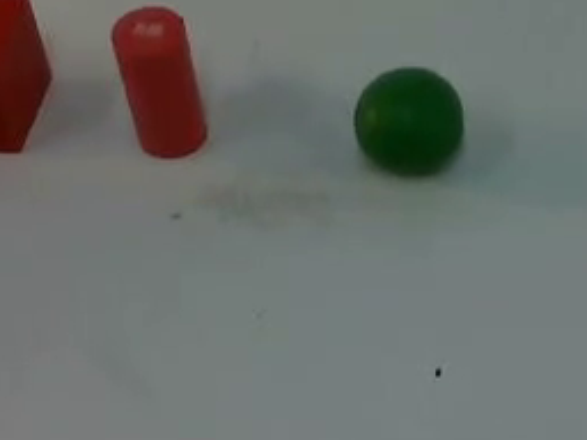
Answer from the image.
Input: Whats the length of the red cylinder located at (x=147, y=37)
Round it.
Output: Approx. 6 centimeters.
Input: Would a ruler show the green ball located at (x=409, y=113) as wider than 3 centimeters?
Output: Yes.
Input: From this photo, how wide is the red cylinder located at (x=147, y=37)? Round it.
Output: Approx. 3 centimeters.
